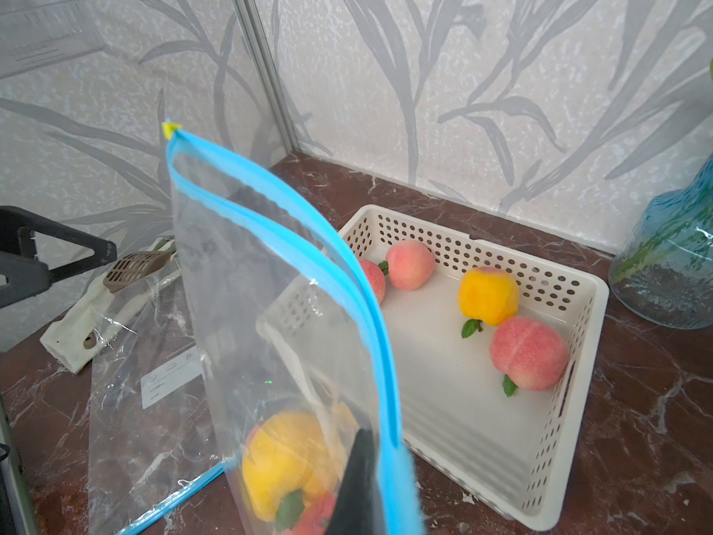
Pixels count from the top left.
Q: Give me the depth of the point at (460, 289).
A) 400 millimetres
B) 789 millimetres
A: A
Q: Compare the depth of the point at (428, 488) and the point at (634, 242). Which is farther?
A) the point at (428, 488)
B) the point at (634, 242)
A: B
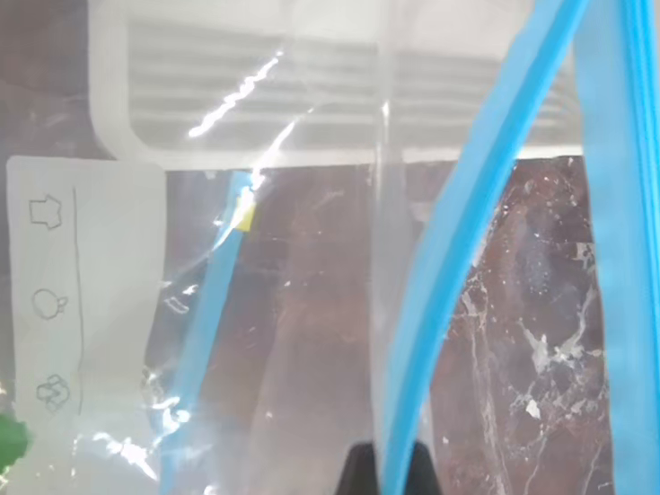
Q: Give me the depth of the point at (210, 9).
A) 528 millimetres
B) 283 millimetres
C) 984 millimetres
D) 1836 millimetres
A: B
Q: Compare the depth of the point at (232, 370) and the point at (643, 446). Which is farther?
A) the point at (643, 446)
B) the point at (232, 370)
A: B
